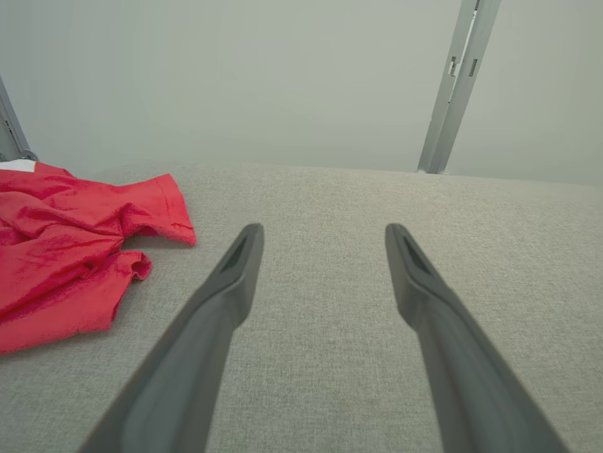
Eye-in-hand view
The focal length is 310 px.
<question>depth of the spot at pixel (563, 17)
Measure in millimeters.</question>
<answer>Estimated at 560 mm.</answer>
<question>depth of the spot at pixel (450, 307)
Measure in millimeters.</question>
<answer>Estimated at 73 mm.</answer>
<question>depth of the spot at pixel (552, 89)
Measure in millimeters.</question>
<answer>Estimated at 643 mm.</answer>
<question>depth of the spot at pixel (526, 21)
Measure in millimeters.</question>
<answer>Estimated at 569 mm.</answer>
